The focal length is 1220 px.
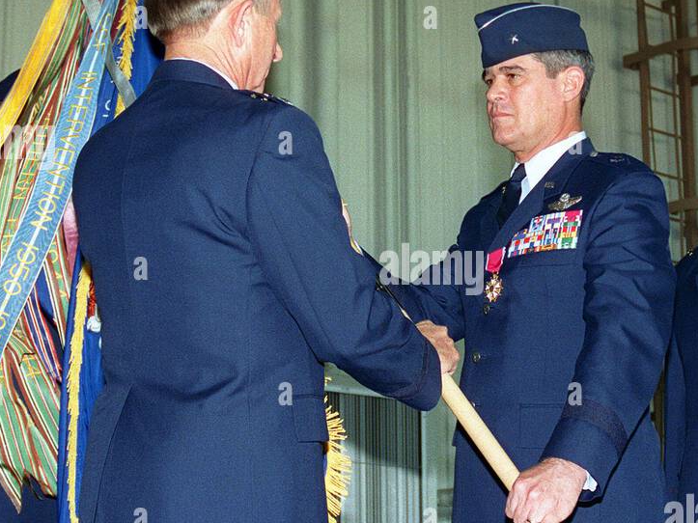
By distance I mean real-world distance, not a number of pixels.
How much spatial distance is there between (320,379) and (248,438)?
180 mm

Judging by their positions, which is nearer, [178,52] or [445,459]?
[178,52]

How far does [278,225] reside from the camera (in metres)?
1.79

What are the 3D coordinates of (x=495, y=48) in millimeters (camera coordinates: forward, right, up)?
(2579, 309, 447)

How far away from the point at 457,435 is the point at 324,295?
2.64ft

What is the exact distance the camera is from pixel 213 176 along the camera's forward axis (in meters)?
1.81

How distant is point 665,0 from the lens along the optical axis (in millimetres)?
8239

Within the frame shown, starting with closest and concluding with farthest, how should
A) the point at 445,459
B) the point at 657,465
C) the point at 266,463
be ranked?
the point at 266,463 → the point at 657,465 → the point at 445,459

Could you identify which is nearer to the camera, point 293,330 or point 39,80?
point 293,330

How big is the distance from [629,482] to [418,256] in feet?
14.6

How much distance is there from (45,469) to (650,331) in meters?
1.30

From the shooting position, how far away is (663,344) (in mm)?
2202

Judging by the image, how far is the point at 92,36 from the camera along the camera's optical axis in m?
2.42

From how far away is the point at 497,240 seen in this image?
98.8 inches

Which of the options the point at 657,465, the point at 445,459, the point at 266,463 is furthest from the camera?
the point at 445,459

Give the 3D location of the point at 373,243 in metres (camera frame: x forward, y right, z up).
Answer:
(6.59, 0.13, 0.10)

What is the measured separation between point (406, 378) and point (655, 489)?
2.07 feet

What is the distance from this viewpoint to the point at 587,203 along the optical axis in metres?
2.33

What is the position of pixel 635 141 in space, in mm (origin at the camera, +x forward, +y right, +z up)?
(7941, 1875, 788)

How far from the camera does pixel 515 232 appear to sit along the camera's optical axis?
8.11ft

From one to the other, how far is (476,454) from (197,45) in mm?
959

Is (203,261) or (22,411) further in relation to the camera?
(22,411)

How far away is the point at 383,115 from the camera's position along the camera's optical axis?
266 inches
